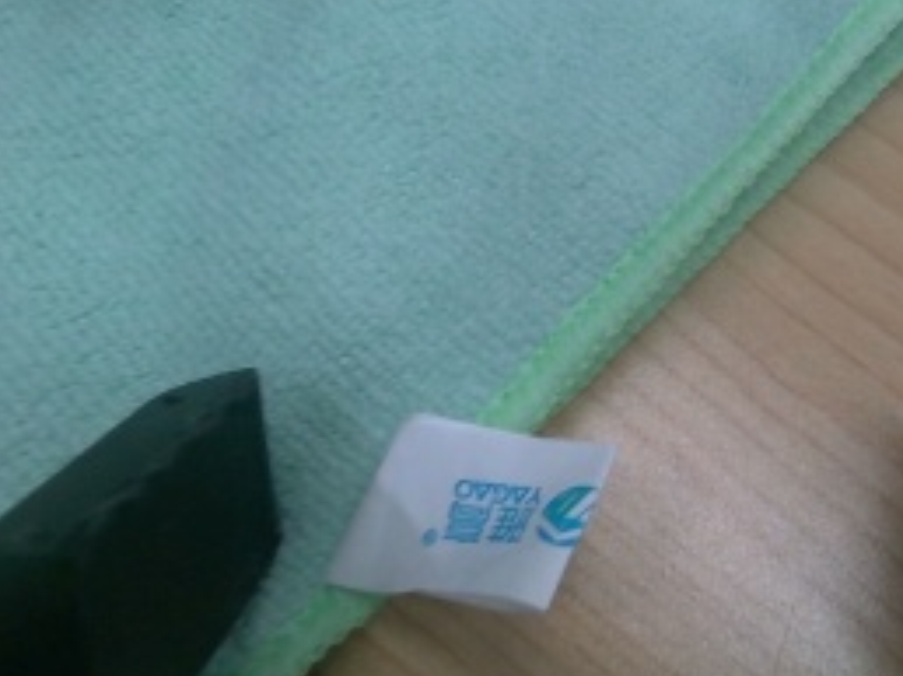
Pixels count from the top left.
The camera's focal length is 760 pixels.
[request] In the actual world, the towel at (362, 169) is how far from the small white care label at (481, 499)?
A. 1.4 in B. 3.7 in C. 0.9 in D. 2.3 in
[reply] D. 2.3 in
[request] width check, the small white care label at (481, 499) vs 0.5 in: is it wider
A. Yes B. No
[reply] A. Yes
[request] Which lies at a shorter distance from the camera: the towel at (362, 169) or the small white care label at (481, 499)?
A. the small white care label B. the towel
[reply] A. the small white care label
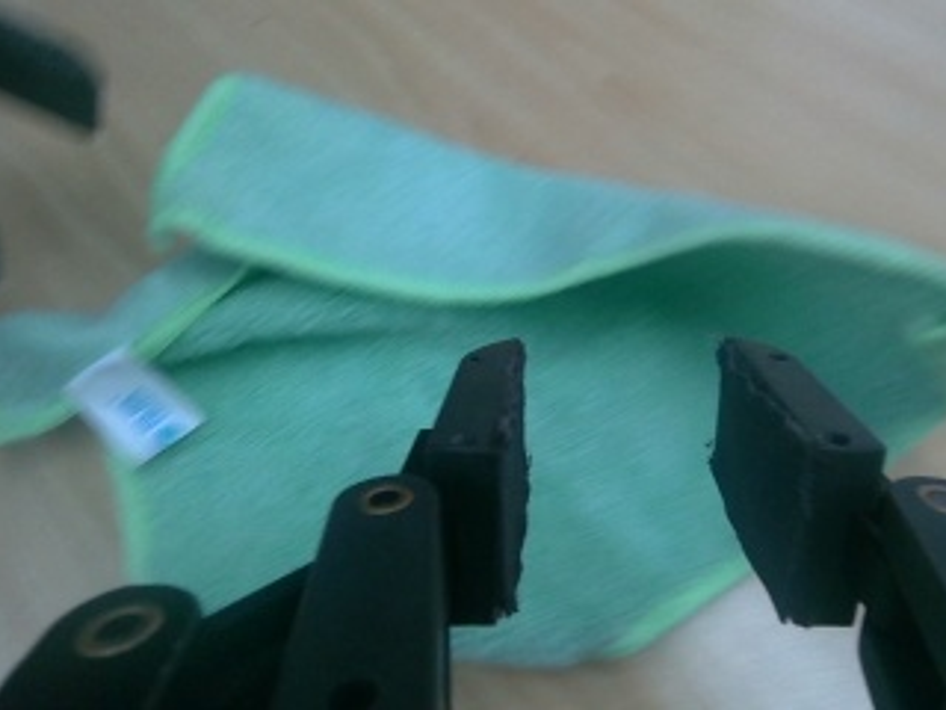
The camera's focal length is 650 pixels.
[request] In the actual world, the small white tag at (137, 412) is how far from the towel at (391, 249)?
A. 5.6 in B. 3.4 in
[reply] B. 3.4 in
